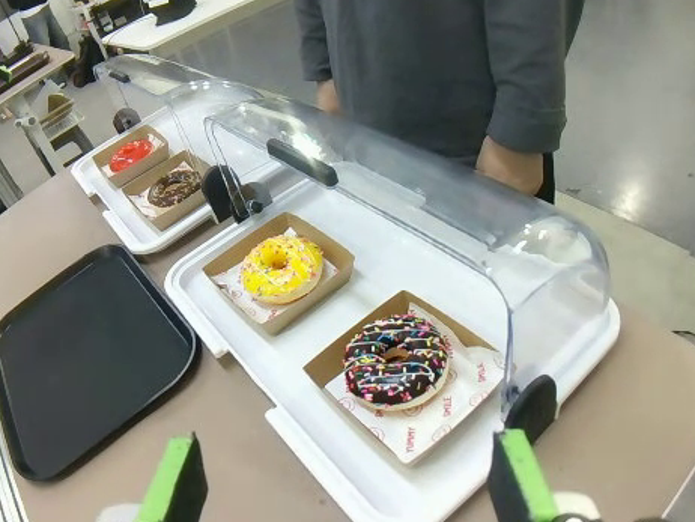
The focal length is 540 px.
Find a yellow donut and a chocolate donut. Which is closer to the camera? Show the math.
Yellow donut: at (283, 267), depth ≈ 60.3 cm
Chocolate donut: at (396, 363), depth ≈ 45.5 cm
Depths: 45.5 < 60.3
Answer: chocolate donut
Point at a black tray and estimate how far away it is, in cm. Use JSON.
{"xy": [95, 348], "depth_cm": 63.6}
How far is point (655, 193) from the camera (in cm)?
167.8
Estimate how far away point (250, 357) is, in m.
0.542
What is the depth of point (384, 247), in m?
0.620
